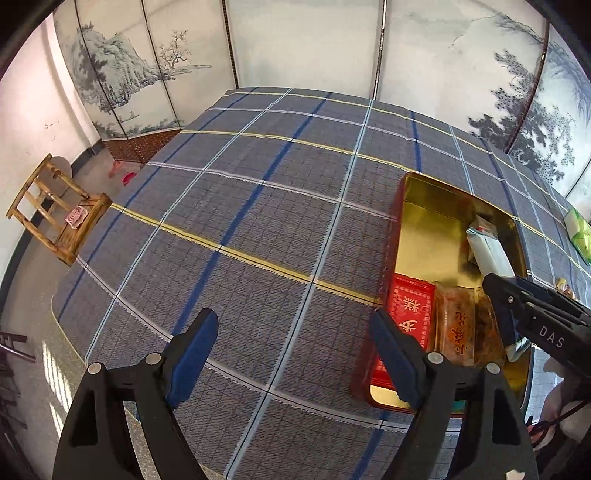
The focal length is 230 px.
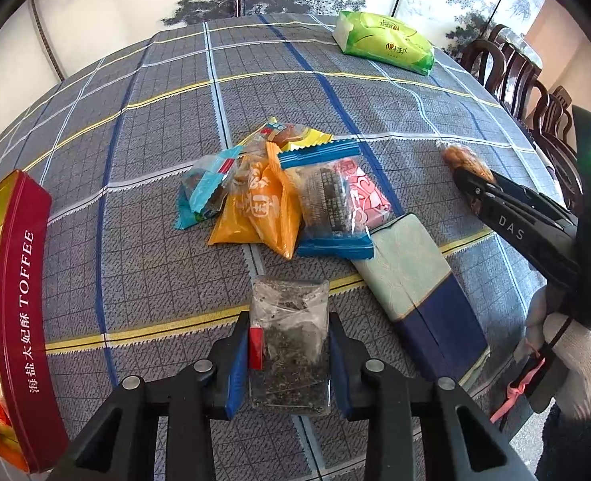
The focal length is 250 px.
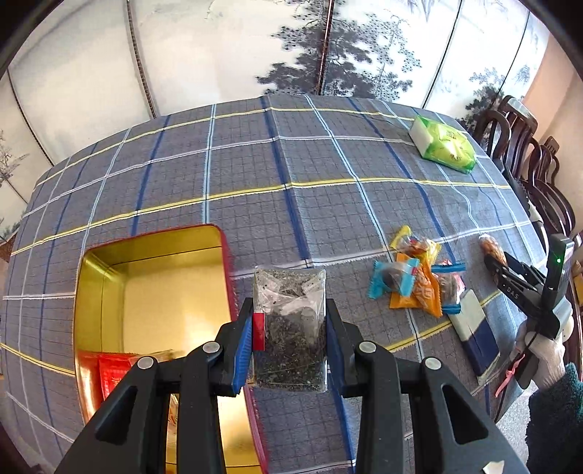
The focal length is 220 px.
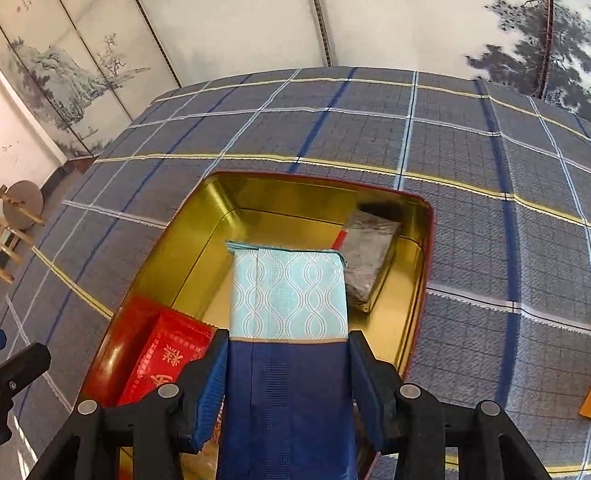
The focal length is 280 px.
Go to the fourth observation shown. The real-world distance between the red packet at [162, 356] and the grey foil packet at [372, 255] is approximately 6 inches.
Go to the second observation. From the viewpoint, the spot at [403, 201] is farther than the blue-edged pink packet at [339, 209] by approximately 2 inches.
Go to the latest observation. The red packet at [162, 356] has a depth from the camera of 7 inches.
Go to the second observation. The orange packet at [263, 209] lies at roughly 4 inches from the camera.
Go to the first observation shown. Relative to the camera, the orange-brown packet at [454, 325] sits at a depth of 6 inches.
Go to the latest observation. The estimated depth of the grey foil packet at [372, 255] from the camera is 7 inches.
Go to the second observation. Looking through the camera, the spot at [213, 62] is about 9 inches away.
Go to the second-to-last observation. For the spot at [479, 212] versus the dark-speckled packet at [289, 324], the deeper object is the spot at [479, 212].
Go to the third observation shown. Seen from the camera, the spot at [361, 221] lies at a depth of 10 inches.
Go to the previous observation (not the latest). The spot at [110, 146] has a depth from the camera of 13 inches.
